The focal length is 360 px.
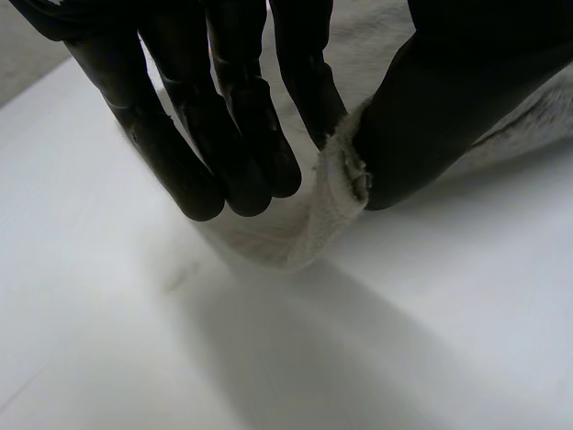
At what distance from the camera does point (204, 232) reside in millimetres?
244

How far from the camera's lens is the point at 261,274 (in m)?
0.213

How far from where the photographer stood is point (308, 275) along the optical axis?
0.203m

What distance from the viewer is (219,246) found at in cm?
23.4
